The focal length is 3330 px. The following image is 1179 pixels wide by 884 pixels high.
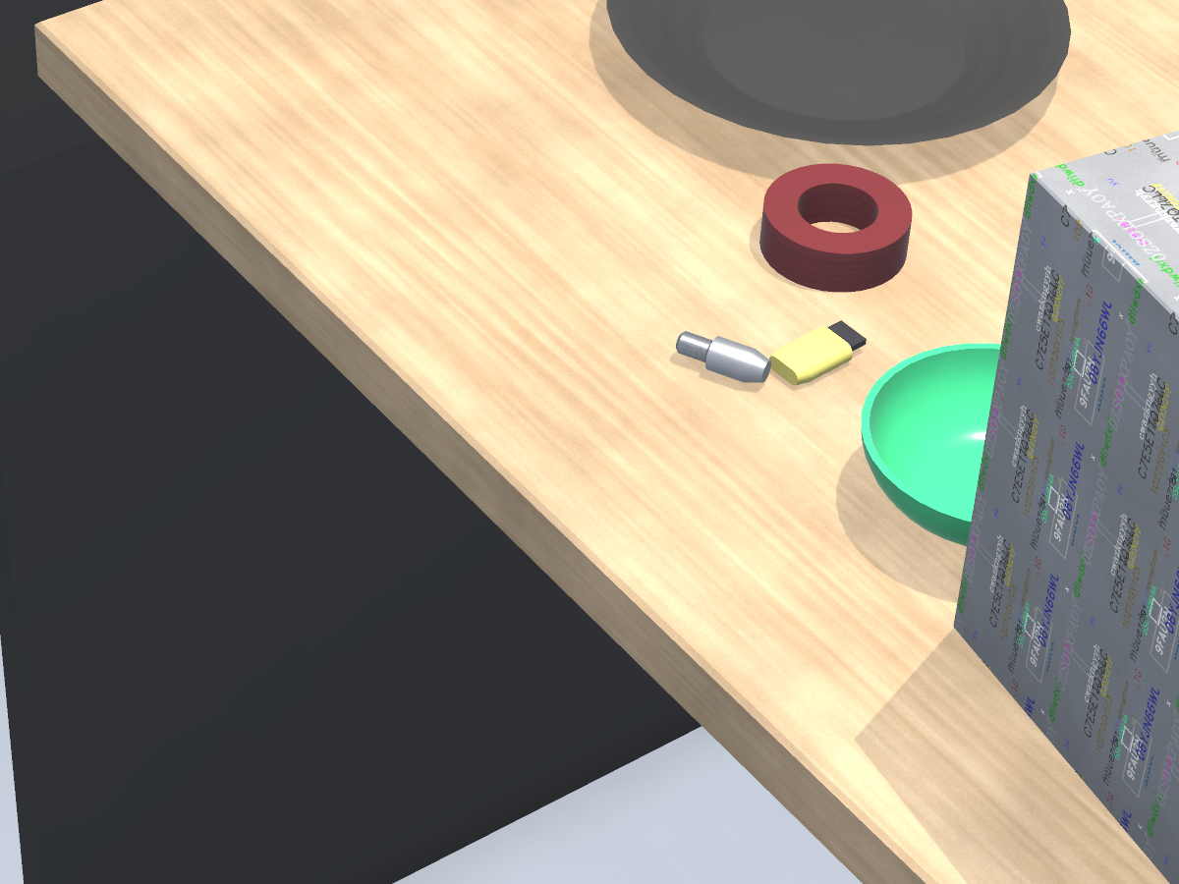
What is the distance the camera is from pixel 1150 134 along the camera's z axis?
1383 millimetres

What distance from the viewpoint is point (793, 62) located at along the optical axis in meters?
1.40

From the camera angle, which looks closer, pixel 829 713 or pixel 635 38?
pixel 829 713

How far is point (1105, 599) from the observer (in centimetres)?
105.6

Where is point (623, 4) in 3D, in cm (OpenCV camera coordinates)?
(1.4, -18.4, 140.1)

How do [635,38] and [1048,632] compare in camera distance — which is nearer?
[1048,632]

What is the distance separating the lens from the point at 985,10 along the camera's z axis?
1429mm

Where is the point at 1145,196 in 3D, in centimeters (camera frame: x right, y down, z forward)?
(17.0, -7.5, 101.8)

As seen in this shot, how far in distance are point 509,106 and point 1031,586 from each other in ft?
1.25

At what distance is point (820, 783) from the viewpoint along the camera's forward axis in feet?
3.61

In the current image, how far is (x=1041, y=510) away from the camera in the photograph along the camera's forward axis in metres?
1.08

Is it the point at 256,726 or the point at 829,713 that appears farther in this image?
the point at 256,726

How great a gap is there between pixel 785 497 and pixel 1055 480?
159 millimetres

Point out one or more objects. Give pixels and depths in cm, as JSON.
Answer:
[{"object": "plug", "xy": [816, 353], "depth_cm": 125.1}]

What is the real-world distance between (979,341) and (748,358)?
0.10 meters

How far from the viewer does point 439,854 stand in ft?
6.67

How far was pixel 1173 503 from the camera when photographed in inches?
39.53

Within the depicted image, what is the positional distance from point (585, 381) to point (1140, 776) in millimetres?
283
